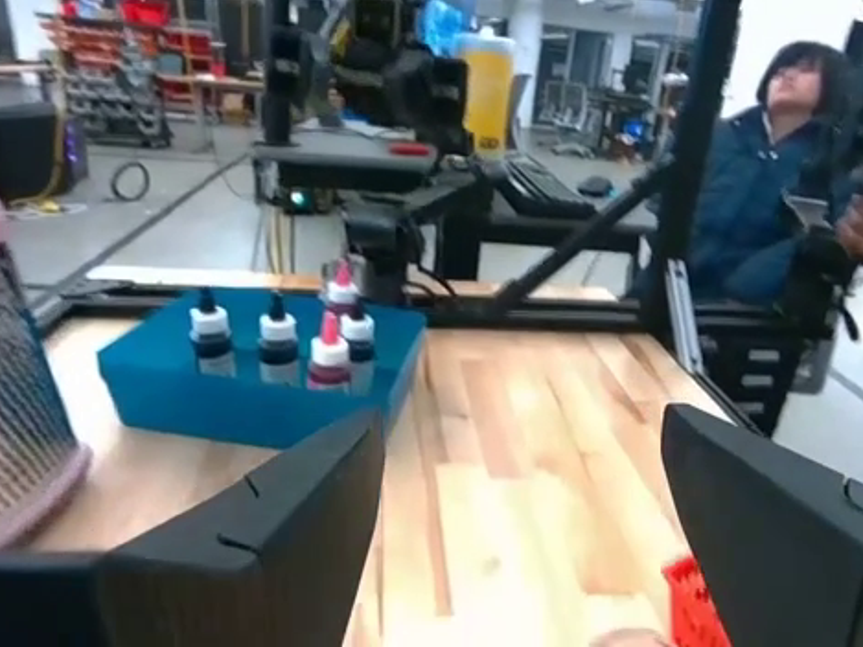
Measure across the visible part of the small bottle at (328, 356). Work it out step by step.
True size ≈ 6.2 cm
Edges: (328, 311), (328, 388)
Size in pixels = 388 − 311 = 77 px
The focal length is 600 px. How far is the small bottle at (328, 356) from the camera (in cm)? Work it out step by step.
Depth = focal length × true size / size in pixels = 600 × 6.2 / 77 = 48.3 cm
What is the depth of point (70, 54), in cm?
443.1
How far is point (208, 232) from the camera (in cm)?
365.8
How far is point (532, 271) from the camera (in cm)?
75.5
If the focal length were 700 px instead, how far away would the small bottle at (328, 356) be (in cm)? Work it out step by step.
Depth = focal length × true size / size in pixels = 700 × 6.2 / 77 = 56.4 cm
